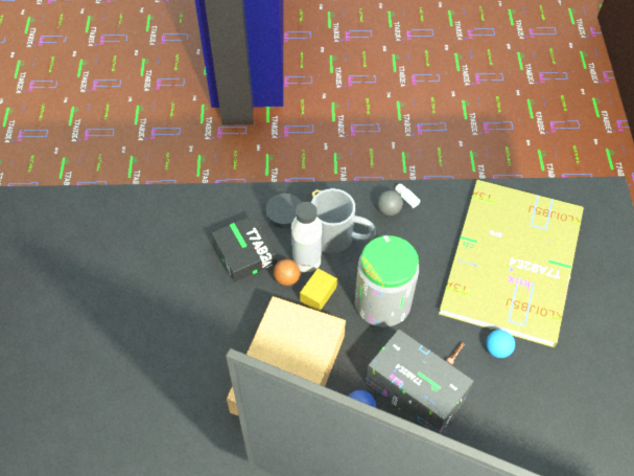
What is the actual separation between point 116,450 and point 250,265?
12.86 inches

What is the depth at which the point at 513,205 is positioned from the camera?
1.281 metres

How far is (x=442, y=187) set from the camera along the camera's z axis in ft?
4.324

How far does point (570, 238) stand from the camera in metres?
1.248

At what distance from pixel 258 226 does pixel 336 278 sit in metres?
0.151

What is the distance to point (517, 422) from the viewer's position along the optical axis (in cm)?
109.9

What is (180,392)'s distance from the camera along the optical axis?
44.06 inches

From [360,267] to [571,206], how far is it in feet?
1.295

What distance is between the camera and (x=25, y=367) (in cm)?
113.8

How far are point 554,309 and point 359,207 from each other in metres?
0.338

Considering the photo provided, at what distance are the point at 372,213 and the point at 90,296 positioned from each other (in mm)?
457

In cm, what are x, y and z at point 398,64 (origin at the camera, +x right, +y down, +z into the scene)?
(25.1, -53.4, 250.1)

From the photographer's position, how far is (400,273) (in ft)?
3.544

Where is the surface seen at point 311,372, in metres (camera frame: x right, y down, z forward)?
(-0.007, 0.182, 1.081)

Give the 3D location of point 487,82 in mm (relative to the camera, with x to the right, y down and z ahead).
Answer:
(515, -471, 2461)

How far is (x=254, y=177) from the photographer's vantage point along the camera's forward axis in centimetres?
225.9

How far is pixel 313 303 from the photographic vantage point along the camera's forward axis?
3.871ft
